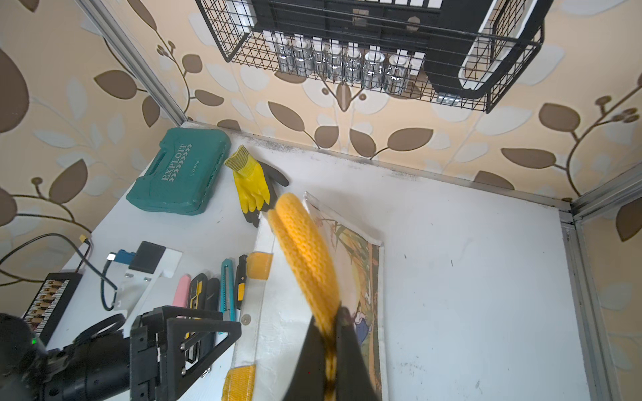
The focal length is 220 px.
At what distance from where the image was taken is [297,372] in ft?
0.21

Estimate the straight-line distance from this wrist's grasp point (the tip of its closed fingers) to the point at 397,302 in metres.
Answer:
0.42

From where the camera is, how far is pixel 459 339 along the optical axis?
0.42 metres

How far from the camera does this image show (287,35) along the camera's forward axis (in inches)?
16.16

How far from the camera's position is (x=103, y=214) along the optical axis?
2.257 ft

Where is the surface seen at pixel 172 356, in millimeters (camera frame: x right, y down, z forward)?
(-150, 146, 223)

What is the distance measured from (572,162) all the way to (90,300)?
1107 mm

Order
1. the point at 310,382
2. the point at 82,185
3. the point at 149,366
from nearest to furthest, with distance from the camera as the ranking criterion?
the point at 310,382
the point at 149,366
the point at 82,185

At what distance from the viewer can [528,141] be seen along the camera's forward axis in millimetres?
482

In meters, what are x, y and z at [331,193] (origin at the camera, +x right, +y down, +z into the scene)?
(0.025, -0.012, 0.595)

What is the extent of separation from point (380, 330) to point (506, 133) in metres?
0.47

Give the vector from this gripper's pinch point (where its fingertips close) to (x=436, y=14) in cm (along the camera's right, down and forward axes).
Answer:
(15.4, -28.4, 21.0)

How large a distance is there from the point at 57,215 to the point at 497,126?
3.600 ft

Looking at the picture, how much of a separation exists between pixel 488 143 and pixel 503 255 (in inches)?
9.24

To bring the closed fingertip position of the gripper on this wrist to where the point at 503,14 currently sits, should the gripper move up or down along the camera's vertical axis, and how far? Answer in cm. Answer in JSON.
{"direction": "up", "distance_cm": 28.9}

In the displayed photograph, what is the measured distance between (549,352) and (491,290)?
11.8 cm

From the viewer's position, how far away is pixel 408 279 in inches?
18.87

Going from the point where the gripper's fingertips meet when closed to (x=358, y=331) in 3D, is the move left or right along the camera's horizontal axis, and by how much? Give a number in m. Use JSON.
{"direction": "right", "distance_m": 0.062}

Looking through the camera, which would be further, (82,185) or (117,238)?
(82,185)

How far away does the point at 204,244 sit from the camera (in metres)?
0.55

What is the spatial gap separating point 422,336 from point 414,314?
1.42 inches

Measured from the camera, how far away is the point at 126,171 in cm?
72.6

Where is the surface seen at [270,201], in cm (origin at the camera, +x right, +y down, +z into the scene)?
(-13.5, 0.7, 57.6)

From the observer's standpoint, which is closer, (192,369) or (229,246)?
(192,369)

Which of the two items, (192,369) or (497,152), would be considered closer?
(192,369)

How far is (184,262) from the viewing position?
0.54m

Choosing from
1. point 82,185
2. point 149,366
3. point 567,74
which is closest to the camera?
point 149,366
